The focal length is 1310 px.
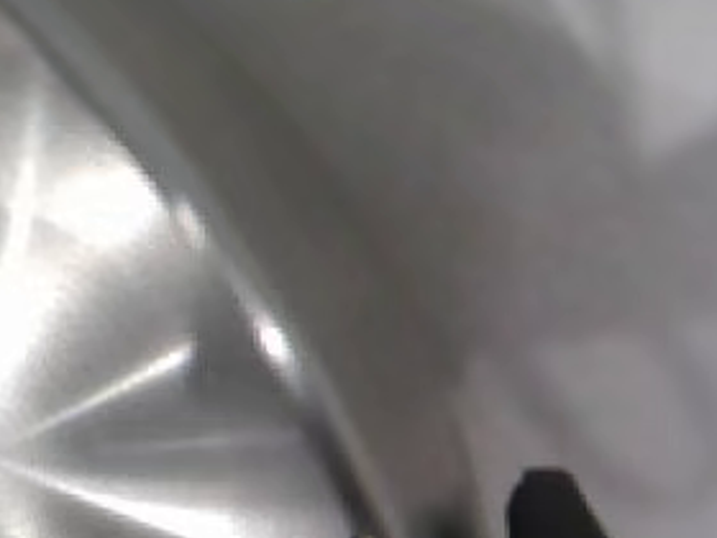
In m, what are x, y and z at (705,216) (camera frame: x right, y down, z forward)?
(0.052, -0.008, 0.192)

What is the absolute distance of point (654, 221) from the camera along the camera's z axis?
0.195 m

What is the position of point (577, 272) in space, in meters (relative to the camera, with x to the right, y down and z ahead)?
(0.034, 0.001, 0.202)

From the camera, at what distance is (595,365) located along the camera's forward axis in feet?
0.669

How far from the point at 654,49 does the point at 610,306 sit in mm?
40

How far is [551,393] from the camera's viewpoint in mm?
208

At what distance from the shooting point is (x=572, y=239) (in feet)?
0.658

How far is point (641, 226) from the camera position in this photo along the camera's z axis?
0.196 meters

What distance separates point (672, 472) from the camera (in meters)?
0.203

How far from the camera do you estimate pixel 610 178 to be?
196mm

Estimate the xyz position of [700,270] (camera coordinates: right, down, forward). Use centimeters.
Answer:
(5.1, 0.0, 19.4)

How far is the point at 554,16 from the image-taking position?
0.194 m

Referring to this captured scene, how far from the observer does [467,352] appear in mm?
211
